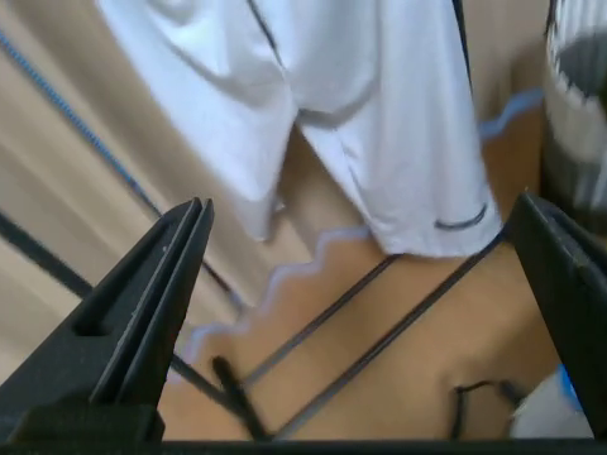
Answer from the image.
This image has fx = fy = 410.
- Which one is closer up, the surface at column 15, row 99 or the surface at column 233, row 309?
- The surface at column 15, row 99.
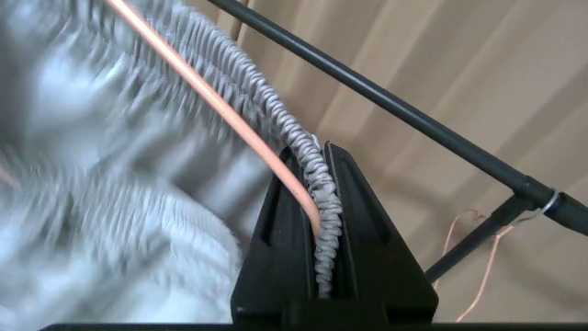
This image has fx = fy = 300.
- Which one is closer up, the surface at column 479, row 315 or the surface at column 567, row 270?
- The surface at column 567, row 270.
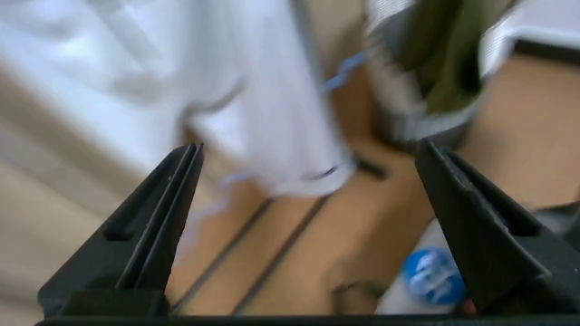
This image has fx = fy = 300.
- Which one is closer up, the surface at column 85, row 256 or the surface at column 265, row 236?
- The surface at column 85, row 256.
